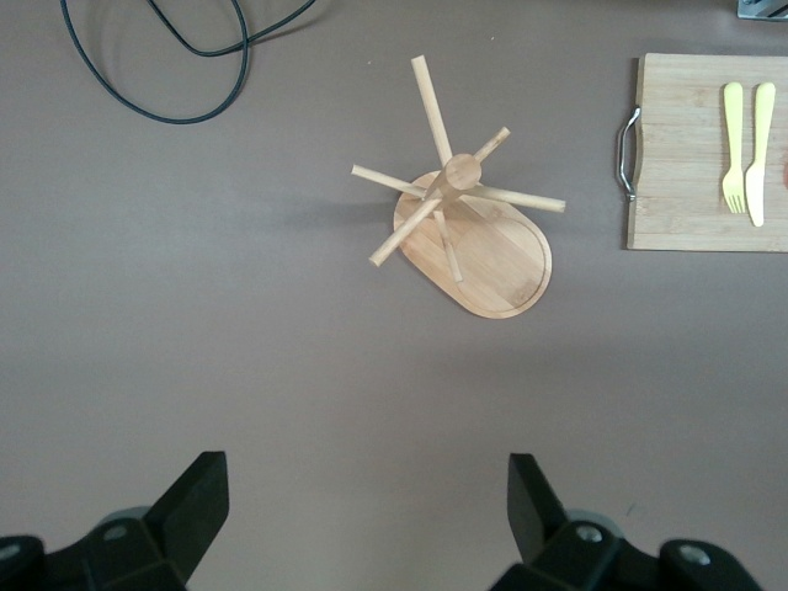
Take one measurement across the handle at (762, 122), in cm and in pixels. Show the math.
Actual span ≈ 9.2 cm
Opposite edges: (758, 160), (767, 83)
Span in pixels = √((767 − 758)² + (160 − 83)²) = 78 px
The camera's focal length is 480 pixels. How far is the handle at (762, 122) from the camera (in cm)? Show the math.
Distance from the camera = focal length × actual span / span in pixels = 480 × 9.2 / 78 = 56.6 cm
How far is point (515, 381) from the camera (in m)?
0.632
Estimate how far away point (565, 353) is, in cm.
63.0
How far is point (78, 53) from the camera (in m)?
0.572
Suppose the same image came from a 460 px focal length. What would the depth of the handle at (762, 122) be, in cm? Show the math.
Distance from the camera = focal length × actual span / span in pixels = 460 × 9.2 / 78 = 54.3 cm
